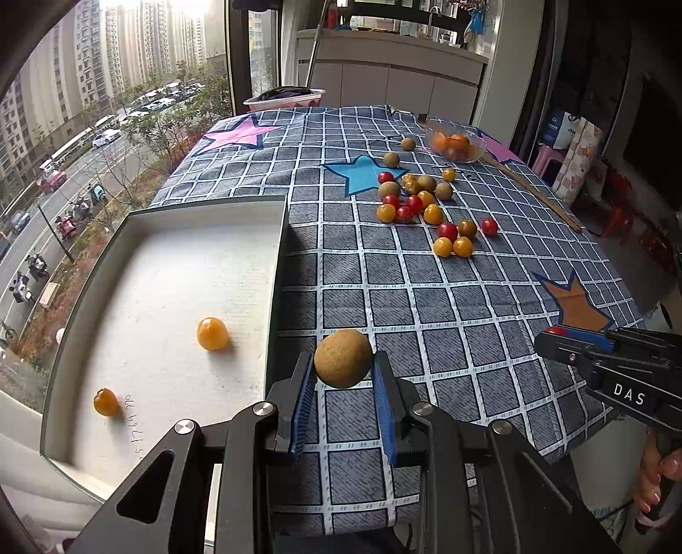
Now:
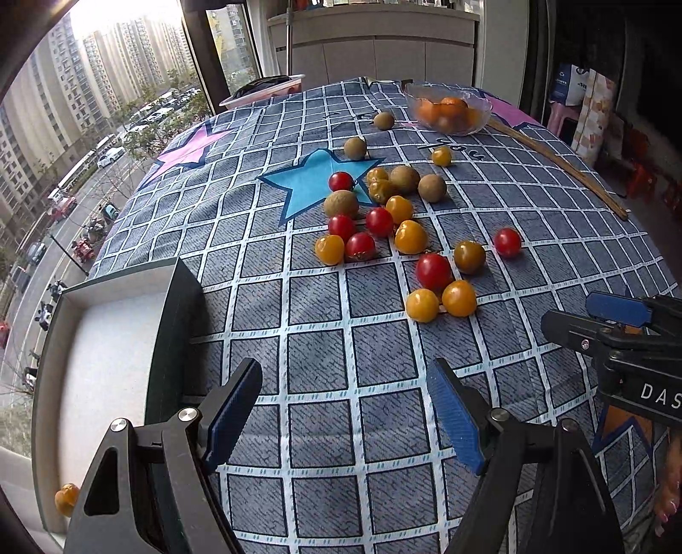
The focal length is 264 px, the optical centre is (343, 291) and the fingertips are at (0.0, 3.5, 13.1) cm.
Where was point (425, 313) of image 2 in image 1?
[444, 250]
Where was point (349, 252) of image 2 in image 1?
[399, 215]
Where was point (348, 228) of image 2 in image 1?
[396, 203]
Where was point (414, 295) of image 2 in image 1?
[438, 240]
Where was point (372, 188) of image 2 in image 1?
[407, 185]
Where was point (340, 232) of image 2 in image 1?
[392, 204]
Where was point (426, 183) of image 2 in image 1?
[441, 187]
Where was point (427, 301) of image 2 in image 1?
[445, 243]
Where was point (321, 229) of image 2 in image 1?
[375, 203]
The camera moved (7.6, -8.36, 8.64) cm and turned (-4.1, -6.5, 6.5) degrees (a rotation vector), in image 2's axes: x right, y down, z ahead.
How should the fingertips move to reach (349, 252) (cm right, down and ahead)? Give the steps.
Same point in image 1: (399, 215)
Lens distortion: small
Without the rotation = (399, 215) rotated by (4.1, 6.5, -6.5) degrees = (422, 183)
Disparity in x = 422 − 349 = 73 px
Pixels from centre = 422 − 343 = 79 px
Depth = (focal length × move right − pixels from centre × move ahead) / disparity = (264 × 7.6 − 79 × 8.64) / 73 = (2006.4 − 682.56) / 73 = 1323.84 / 73 = 18.1 cm
Right of the camera = (x − centre x) × depth / focal length = (349 − 343) × 18.1 / 264 = 0.4 cm
Down from the camera = (y − centre y) × depth / focal length = (252 − 291) × 18.1 / 264 = -2.7 cm
Offset = (right, down, depth) − fingertips = (0.4, -2.7, 18.1) − (0.0, 3.5, 13.1) = (0.4, -6.2, 5.0) cm
Between the fingers? no
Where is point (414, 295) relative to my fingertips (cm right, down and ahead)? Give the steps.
Same point in image 1: (438, 240)
Lens distortion: too large to triangulate
Depth ≈ 14.7 cm
Right of the camera = (x − centre x) × depth / focal length = (414 − 343) × 14.7 / 264 = 4.0 cm
Down from the camera = (y − centre y) × depth / focal length = (295 − 291) × 14.7 / 264 = 0.2 cm
Offset = (right, down, depth) − fingertips = (4.0, 0.2, 14.7) − (0.0, 3.5, 13.1) = (4.0, -3.3, 1.6) cm
Between the fingers? no
